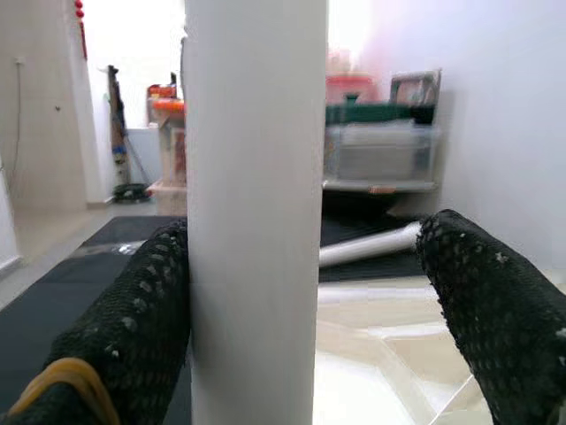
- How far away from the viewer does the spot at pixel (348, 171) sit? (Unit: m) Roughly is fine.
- About 0.83 m.
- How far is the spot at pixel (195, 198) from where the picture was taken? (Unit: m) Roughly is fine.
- The camera is 0.08 m from the spot at pixel (195, 198).
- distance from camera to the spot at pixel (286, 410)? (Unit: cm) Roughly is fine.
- It's roughly 8 cm from the lens.
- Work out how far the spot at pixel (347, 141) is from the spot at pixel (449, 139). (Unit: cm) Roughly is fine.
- About 23 cm, straight-line.
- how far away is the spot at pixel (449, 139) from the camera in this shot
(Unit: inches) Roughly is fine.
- That's 32 in.
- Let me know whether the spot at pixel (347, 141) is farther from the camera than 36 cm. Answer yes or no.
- yes
